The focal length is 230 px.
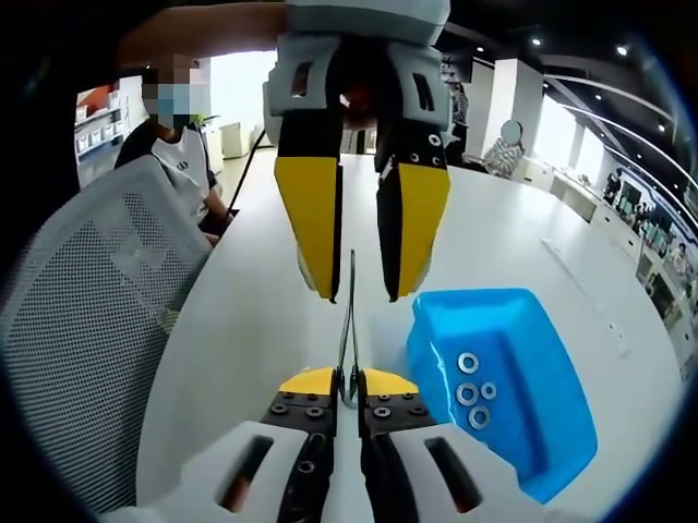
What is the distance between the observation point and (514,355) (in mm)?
161

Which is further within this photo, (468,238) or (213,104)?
(213,104)

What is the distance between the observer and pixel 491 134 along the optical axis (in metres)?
3.14

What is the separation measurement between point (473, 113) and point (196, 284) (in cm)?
463.0

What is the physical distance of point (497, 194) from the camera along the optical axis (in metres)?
0.53

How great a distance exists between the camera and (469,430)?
0.12 m

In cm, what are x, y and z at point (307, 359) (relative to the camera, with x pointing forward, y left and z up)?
(16.5, 3.4, -7.2)

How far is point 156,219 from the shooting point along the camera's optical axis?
188mm

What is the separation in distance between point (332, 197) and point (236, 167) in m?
3.73

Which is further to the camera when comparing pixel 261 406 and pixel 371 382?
pixel 261 406

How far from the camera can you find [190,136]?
54.5 centimetres

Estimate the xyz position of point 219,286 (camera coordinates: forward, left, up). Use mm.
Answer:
(215, 139, -21)

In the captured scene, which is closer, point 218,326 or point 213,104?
point 218,326

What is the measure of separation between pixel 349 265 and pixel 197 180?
2.206ft

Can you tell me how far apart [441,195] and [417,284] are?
0.03 meters

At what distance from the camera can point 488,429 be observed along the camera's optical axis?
0.379 ft

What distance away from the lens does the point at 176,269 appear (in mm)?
210
